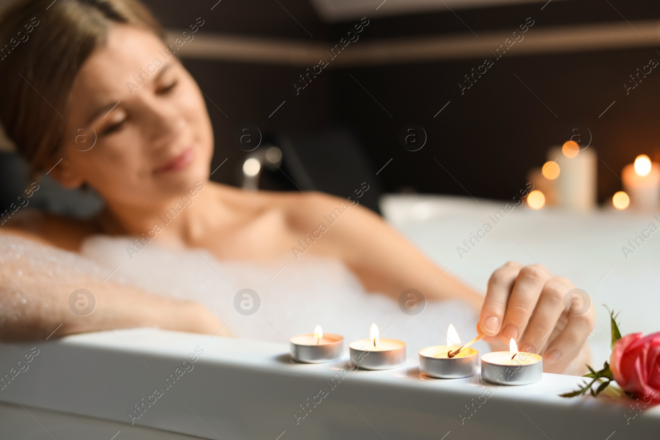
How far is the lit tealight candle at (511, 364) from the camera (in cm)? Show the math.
Endpoints: (481, 361), (542, 361)
Real size ~ 3.9 cm
Apparent size = 542 - 481 = 61 px
Focal length ~ 1530 px
Depth = focal length * real size / apparent size = 1530 * 3.9 / 61 = 97.8 cm
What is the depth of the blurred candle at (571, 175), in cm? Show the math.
Endpoints: (581, 149), (581, 210)
Real size ~ 10.4 cm
Apparent size = 210 - 149 = 61 px
Depth = focal length * real size / apparent size = 1530 * 10.4 / 61 = 260.9 cm
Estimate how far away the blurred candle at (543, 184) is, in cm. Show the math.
Endpoints: (550, 160), (546, 205)
Real size ~ 7.9 cm
Apparent size = sqrt((550 - 546)**2 + (205 - 160)**2) = 45 px
Depth = focal length * real size / apparent size = 1530 * 7.9 / 45 = 268.6 cm
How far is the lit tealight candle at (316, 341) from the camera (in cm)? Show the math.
Endpoints: (289, 343), (343, 343)
Real size ~ 3.6 cm
Apparent size = 343 - 289 = 54 px
Depth = focal length * real size / apparent size = 1530 * 3.6 / 54 = 102.0 cm
